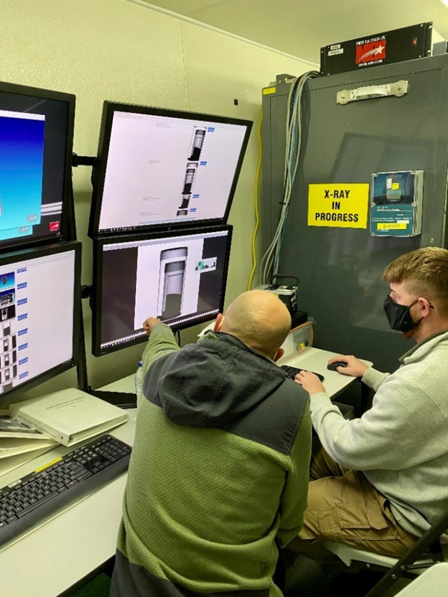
the wall-mounted control box at pixel (396, 203) width across - 0.6 feet
the computer monitor at pixel (164, 168) z-depth - 8.0 feet
the black control panel box at pixel (377, 49) tip-to-tip length - 1.4 feet
the computer monitor at pixel (164, 168) breadth - 1.8 feet
